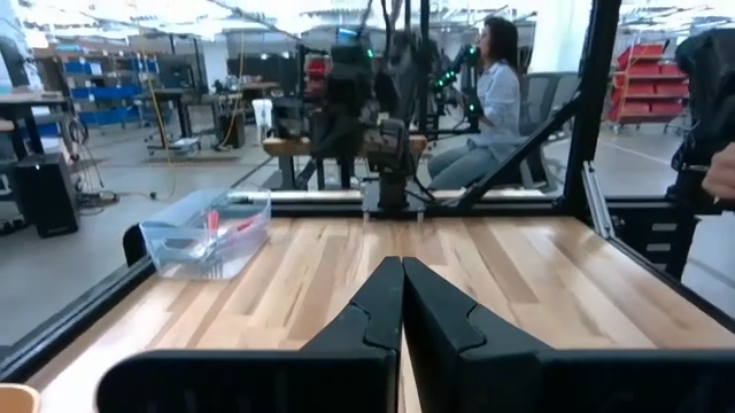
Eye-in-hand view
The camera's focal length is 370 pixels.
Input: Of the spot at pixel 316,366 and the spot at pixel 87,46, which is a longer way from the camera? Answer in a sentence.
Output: Of the spot at pixel 316,366 and the spot at pixel 87,46, the one farther from the camera is the spot at pixel 87,46.
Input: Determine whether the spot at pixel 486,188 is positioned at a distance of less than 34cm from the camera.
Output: no
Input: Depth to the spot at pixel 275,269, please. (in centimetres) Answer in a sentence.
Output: In this image, the depth of the spot at pixel 275,269 is roughly 56.2cm.
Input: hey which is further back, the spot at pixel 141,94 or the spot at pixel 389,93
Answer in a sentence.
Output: For the spot at pixel 141,94 versus the spot at pixel 389,93, the deeper object is the spot at pixel 141,94.
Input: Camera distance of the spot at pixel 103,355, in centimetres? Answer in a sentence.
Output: From the viewpoint of this photo, the spot at pixel 103,355 is 38.7cm away.
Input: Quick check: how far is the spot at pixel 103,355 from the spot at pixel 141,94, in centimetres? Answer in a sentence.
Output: The distance from the spot at pixel 103,355 to the spot at pixel 141,94 is 565.9cm.
